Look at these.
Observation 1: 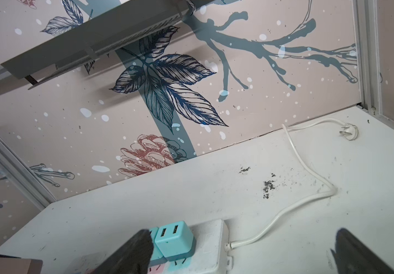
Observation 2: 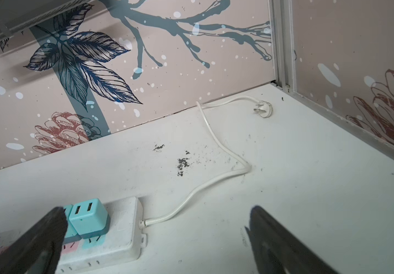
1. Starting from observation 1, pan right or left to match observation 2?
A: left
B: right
B
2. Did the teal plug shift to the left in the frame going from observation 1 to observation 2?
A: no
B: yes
B
